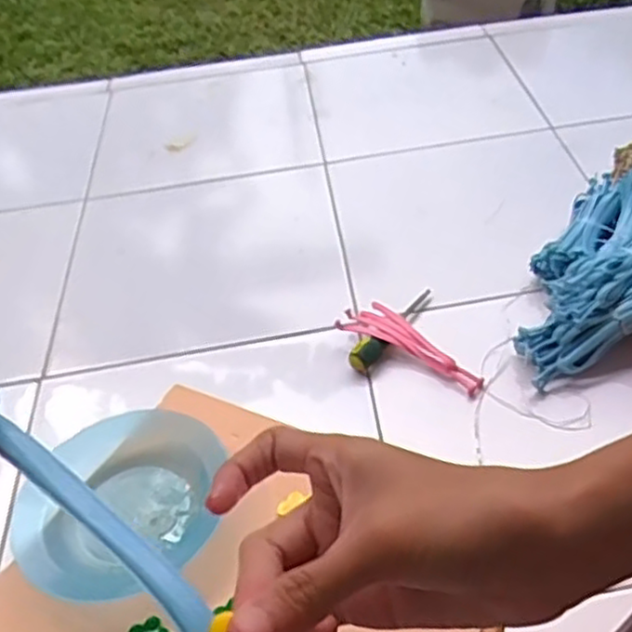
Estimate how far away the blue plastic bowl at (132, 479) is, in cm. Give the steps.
Opposite edges: (11, 519), (220, 519)
True span ≈ 13.4 cm
Span in pixels = 220 - 11 = 209 px
Focal length ≈ 710 px
Distance from the camera = focal length × true span / span in pixels = 710 × 13.4 / 209 = 45.5 cm
